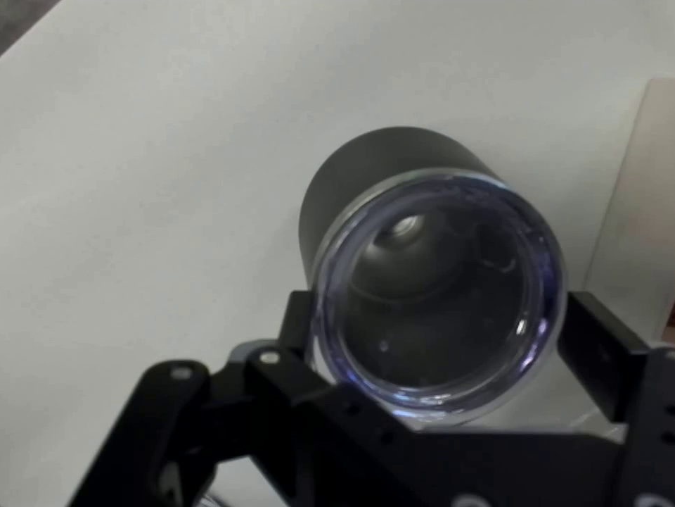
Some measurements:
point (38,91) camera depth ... 0.241 meters
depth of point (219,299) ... 0.281 meters
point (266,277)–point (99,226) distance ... 0.089 meters
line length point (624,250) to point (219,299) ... 0.208 meters
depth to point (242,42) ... 0.237 meters
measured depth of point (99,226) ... 0.264 meters
